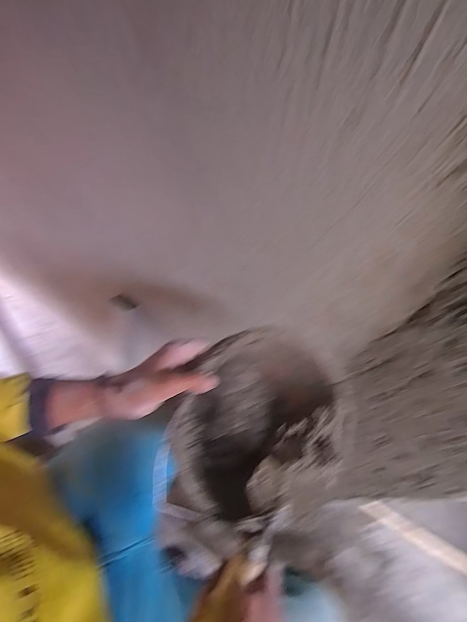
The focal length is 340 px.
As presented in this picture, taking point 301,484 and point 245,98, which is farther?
point 301,484

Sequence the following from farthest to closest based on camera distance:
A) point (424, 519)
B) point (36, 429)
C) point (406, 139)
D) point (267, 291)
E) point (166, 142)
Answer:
point (424, 519)
point (267, 291)
point (166, 142)
point (36, 429)
point (406, 139)

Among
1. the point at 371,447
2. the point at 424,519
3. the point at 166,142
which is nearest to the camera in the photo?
the point at 166,142

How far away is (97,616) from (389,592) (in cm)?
170.8

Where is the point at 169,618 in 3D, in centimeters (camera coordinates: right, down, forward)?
(-8.6, 41.2, 46.0)

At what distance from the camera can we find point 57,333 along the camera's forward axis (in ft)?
7.15

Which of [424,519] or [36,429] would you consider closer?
[36,429]

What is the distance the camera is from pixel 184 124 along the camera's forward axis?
16.67 inches

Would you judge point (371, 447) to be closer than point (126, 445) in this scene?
No

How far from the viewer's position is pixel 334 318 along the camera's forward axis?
0.52 meters

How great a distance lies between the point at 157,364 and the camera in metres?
0.39

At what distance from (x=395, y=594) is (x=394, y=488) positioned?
988 millimetres

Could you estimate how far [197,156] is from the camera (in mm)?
452

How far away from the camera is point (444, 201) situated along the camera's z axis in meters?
0.30

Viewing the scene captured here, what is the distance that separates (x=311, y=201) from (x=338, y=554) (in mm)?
1814

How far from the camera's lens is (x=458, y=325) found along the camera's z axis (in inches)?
15.67

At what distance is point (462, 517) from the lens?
162.4 centimetres

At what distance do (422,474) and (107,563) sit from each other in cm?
67.4

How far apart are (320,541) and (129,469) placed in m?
1.53

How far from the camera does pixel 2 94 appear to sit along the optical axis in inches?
29.05

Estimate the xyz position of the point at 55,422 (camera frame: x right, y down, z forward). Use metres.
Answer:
(-0.198, 0.124, 0.383)

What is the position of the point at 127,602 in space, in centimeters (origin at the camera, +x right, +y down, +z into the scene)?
(-14.4, 39.6, 46.6)

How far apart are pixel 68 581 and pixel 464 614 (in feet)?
6.18
